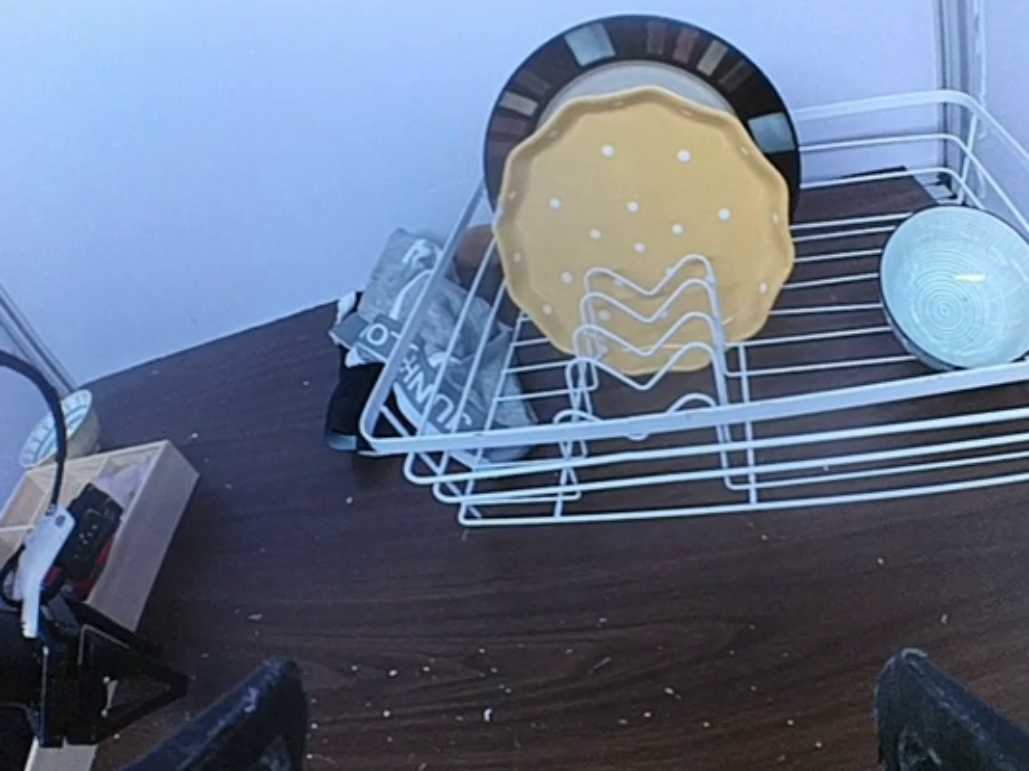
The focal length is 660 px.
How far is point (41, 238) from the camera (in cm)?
63.5
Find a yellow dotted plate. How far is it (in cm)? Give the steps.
Location: (640, 180)
Opposite edges: (501, 255), (787, 205)
Size in pixels = √((787 - 501)² + (255 - 205)²) = 290 px
Actual size ≈ 19.2 cm
Distance from the camera = focal length × actual size / size in pixels = 660 × 19.2 / 290 = 43.7 cm
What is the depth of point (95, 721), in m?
0.25
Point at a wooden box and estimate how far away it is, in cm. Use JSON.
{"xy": [27, 504], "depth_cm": 49.1}
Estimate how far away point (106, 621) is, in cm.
31.4
